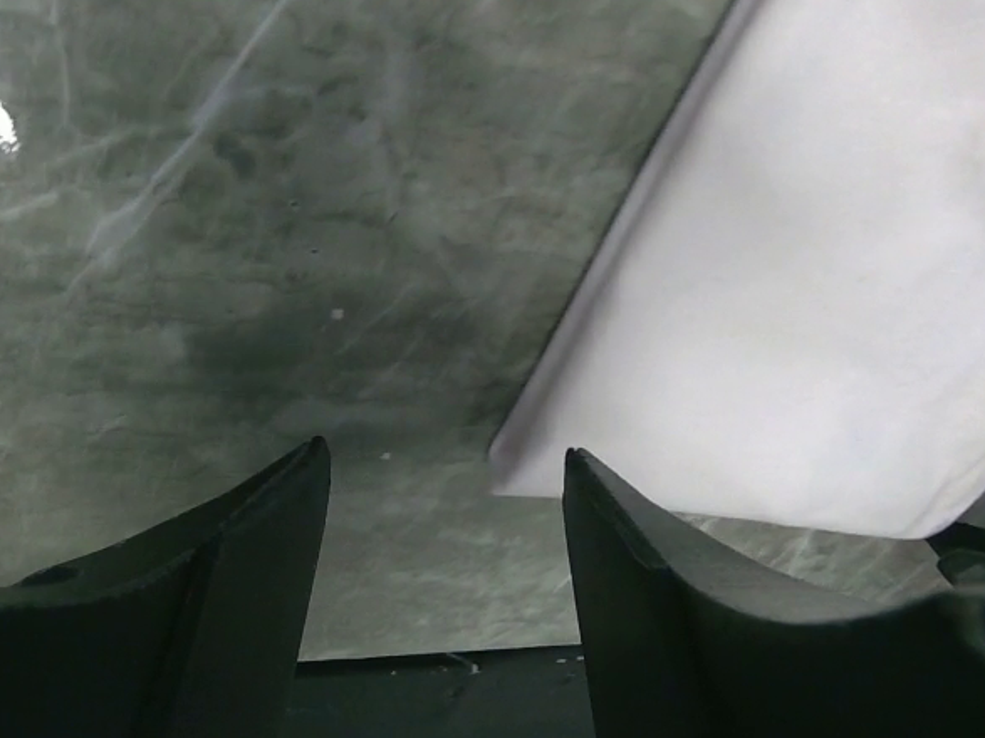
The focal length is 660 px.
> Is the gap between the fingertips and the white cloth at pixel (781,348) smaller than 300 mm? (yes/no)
yes
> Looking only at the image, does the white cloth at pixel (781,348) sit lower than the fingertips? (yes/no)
no
